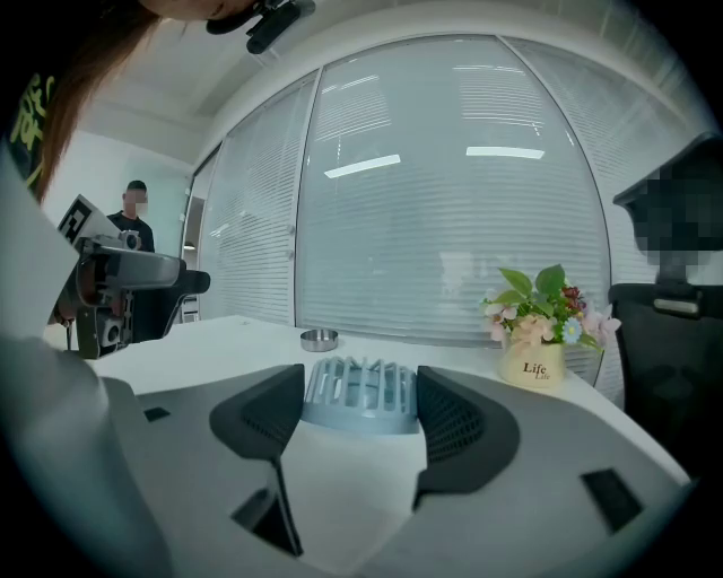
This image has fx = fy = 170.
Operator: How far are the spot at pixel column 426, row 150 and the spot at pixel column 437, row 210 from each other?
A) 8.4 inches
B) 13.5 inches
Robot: A
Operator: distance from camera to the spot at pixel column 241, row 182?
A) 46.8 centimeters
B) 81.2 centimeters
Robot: B
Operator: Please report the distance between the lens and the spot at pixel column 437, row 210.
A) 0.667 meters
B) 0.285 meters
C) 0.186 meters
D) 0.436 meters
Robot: D
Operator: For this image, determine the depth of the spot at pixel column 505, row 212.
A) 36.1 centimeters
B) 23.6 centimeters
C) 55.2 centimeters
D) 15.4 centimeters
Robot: A
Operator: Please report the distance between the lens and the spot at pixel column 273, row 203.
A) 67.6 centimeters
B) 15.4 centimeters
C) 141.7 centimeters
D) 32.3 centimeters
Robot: A
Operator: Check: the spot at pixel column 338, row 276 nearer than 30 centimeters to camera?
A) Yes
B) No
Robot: B
